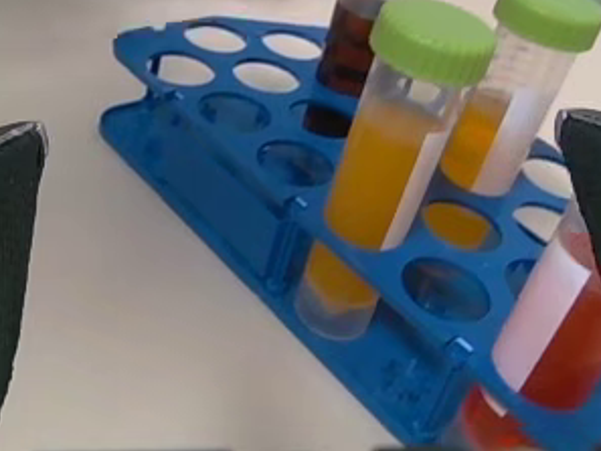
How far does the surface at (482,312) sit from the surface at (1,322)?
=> 0.187 m
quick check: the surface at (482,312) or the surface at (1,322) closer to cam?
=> the surface at (1,322)
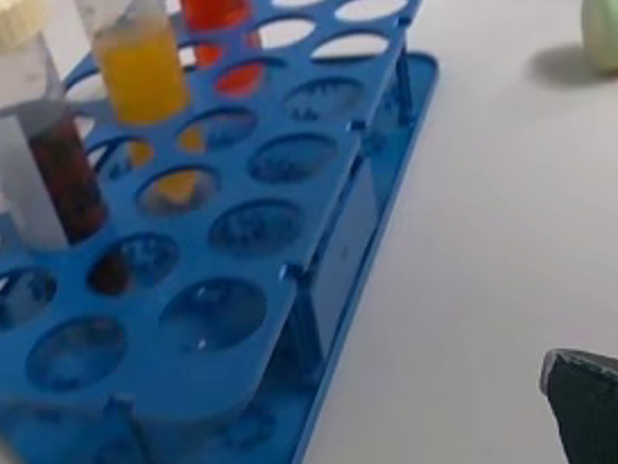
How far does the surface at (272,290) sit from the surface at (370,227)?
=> 0.077 m
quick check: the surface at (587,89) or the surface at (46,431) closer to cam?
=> the surface at (46,431)
